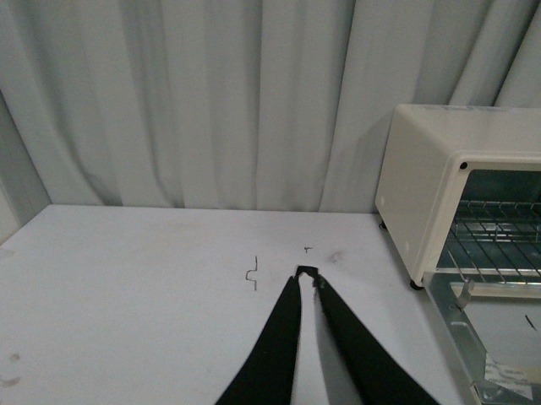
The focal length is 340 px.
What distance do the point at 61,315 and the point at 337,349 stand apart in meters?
0.449

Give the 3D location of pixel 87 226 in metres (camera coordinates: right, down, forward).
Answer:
(-0.314, 0.033, 0.576)

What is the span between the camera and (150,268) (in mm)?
489

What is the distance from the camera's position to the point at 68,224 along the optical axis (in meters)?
0.578

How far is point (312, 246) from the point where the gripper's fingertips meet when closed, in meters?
0.442

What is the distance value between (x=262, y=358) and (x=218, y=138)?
0.500 meters

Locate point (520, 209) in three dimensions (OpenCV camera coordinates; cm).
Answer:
(40.8, 0.4, 54.5)

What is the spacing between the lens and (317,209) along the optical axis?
2.027ft

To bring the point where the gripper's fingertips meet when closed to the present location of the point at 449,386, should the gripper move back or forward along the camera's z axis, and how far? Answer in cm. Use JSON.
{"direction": "forward", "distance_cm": 22.9}

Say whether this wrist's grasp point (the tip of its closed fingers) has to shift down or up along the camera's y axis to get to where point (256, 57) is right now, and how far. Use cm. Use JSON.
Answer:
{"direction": "up", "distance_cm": 23.2}

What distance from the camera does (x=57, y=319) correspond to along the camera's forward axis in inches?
16.05

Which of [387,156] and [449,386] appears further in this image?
[387,156]

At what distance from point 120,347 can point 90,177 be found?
341mm

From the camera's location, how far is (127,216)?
603 mm

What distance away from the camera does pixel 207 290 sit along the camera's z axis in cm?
45.5

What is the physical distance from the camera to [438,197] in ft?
1.213

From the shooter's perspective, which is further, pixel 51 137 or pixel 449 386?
pixel 51 137

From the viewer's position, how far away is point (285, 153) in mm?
548

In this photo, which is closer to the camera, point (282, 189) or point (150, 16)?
point (150, 16)

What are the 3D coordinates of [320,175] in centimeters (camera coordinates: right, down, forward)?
(8.6, -5.4, 57.4)

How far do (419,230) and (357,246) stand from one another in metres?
0.138

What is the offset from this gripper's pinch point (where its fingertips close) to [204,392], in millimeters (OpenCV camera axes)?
(-74, 164, 232)

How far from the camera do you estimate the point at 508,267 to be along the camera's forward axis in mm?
438

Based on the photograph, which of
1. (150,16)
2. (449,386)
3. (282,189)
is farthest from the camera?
(282,189)

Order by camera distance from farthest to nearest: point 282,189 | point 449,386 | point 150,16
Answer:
point 282,189
point 150,16
point 449,386

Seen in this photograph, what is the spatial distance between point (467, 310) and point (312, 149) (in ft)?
1.019

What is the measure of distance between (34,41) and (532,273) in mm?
726
